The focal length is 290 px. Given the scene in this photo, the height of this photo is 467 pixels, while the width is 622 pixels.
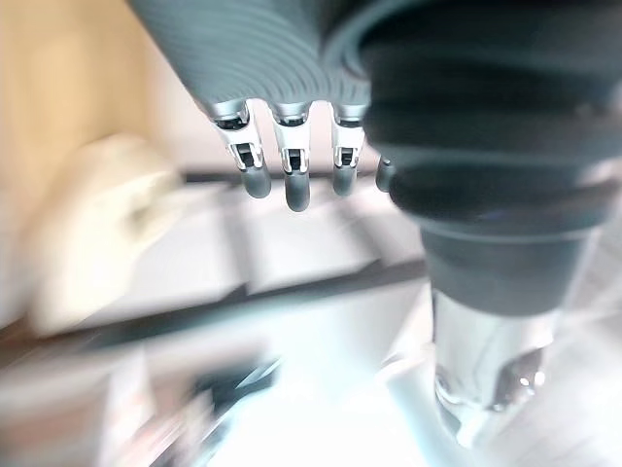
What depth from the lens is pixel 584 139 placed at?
43 mm

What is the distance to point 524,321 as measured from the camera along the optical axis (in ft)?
0.173

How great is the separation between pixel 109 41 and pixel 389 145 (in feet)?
0.942

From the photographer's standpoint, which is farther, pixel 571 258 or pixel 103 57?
pixel 103 57

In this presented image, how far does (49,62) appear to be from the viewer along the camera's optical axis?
191 millimetres

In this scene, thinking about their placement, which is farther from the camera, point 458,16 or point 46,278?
point 46,278

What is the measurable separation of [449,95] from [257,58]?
38 millimetres

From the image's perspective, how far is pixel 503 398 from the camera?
2.59 inches

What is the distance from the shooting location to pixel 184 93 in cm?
38.5

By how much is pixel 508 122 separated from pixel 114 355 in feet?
0.859

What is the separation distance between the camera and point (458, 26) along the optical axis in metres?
0.042

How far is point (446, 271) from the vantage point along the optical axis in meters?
0.060

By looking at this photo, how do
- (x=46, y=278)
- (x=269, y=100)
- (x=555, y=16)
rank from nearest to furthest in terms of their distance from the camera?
(x=555, y=16)
(x=269, y=100)
(x=46, y=278)

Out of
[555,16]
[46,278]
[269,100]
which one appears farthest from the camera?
[46,278]

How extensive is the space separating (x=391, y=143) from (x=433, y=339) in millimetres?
47

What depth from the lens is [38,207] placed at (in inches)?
7.75

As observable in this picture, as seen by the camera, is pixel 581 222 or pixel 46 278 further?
pixel 46 278

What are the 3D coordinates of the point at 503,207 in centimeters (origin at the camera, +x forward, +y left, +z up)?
(5.1, -3.2, 0.6)

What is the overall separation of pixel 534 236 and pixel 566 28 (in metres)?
0.030

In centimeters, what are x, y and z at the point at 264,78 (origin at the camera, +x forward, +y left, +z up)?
(6.6, 1.2, 3.7)

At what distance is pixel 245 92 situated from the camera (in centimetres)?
7.2

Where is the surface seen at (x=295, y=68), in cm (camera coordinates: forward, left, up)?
(6.1, 0.5, 3.6)
